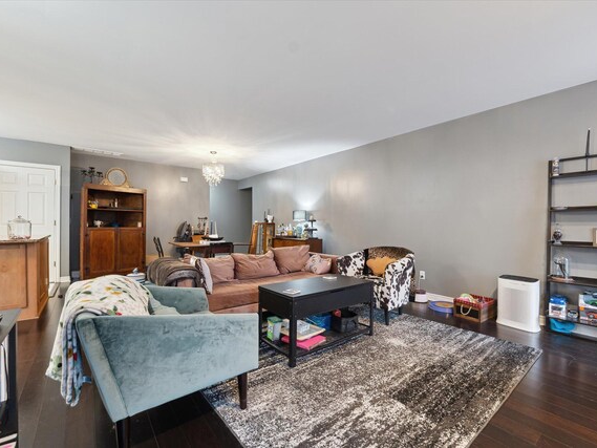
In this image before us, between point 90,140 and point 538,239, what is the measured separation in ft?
23.2

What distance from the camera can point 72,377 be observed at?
1.33m

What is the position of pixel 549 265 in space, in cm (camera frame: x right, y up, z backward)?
(287, -48, -314)

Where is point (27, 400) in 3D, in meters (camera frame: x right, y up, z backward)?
(-1.79, -1.17, -1.97)

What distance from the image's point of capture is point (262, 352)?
2.65 metres

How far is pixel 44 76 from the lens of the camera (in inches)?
118

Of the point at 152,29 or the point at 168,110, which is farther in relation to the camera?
the point at 168,110

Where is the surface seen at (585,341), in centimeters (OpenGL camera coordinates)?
(299, -122, -285)

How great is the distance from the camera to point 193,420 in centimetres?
176

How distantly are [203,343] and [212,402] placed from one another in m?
0.62

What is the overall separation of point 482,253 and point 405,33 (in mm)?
2970

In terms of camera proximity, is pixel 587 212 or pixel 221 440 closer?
pixel 221 440

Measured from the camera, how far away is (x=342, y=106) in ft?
11.9

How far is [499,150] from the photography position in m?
3.64

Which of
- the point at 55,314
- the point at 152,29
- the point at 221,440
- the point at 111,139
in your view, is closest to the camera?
the point at 221,440

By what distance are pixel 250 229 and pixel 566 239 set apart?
8.25 metres

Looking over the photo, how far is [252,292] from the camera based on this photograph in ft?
10.9

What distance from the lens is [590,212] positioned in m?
2.98

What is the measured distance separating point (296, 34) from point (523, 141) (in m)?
3.09

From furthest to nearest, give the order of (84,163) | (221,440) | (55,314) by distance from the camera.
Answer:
(84,163), (55,314), (221,440)

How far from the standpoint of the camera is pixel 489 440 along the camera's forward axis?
155cm

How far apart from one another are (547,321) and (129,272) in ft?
23.6
